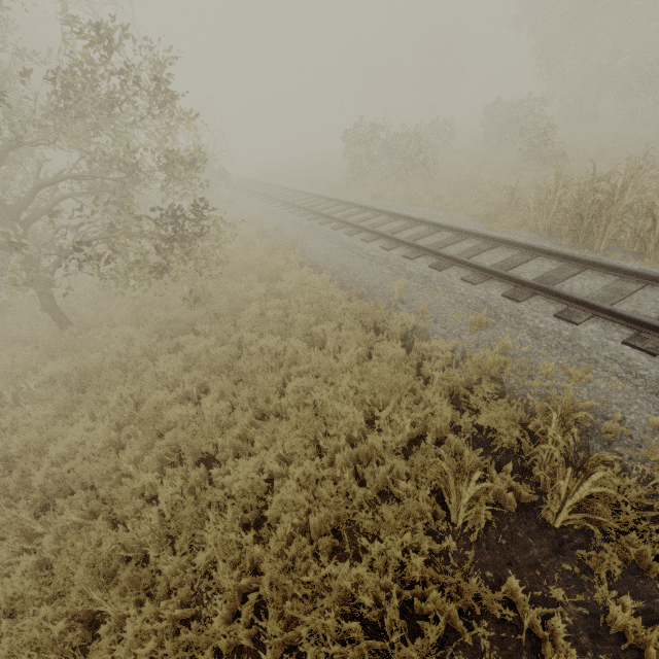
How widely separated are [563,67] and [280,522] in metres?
32.2

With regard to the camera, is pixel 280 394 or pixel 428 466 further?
pixel 280 394

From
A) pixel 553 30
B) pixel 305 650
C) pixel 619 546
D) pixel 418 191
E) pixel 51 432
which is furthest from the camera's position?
pixel 553 30

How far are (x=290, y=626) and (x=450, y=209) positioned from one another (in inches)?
518

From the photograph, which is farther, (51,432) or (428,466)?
(51,432)

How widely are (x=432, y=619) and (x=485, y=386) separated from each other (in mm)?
2864

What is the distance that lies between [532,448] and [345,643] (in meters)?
3.05

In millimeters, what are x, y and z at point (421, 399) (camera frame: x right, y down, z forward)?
(1510, 1139, 5398)

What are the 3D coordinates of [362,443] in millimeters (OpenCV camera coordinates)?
(485, 1648, 4773)

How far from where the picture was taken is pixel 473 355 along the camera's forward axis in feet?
18.1

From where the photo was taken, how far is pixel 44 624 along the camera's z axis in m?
3.18

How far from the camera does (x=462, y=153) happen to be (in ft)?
69.8

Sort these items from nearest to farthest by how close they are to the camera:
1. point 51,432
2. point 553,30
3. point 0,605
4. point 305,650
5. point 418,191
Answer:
1. point 305,650
2. point 0,605
3. point 51,432
4. point 418,191
5. point 553,30

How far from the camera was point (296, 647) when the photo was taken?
10.5ft

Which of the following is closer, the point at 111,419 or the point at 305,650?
the point at 305,650

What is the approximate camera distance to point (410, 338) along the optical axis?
21.7ft

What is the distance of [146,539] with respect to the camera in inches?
157

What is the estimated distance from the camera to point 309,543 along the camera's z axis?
12.8 feet

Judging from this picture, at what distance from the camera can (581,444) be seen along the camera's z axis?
412 cm

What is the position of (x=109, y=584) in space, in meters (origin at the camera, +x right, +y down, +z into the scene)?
(-2.62, 3.04, 3.93)

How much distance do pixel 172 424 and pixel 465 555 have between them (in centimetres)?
447

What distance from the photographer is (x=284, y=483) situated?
14.1 feet
